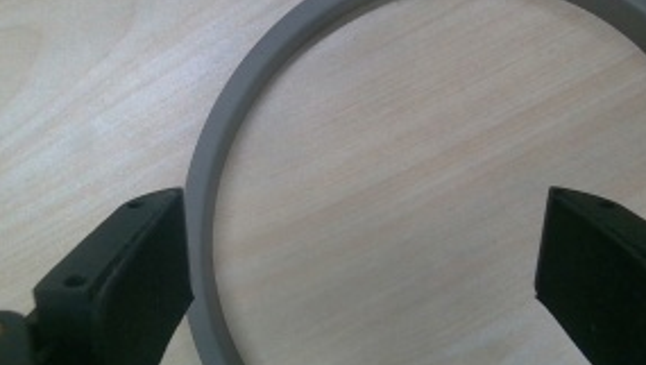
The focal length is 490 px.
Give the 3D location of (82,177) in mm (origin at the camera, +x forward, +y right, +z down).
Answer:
(174, -86, -2)

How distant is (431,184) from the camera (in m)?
0.183

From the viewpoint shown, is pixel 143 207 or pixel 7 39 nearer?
pixel 143 207

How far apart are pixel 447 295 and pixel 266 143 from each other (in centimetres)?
8.8

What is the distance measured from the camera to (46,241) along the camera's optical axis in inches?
6.83

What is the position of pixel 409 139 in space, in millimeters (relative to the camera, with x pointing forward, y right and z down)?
(182, 32, -16)

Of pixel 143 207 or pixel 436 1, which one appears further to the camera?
pixel 436 1

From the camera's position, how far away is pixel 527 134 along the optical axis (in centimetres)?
18.4

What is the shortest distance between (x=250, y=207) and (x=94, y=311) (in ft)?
0.377

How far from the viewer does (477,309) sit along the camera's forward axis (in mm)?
185

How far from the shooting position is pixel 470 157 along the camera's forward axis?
18.3cm

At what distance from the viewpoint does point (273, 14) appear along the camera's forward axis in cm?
17.7

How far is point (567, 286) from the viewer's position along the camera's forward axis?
9.1 centimetres

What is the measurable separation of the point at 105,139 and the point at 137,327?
0.380 feet

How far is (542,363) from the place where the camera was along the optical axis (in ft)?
0.616

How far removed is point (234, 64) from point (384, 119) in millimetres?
58

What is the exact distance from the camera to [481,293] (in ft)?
0.608

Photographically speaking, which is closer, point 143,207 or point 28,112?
point 143,207

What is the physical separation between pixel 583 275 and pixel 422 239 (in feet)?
0.321

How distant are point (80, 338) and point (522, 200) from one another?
16.2 centimetres

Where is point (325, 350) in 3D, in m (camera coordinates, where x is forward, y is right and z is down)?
(0.182, 0.001, 0.063)
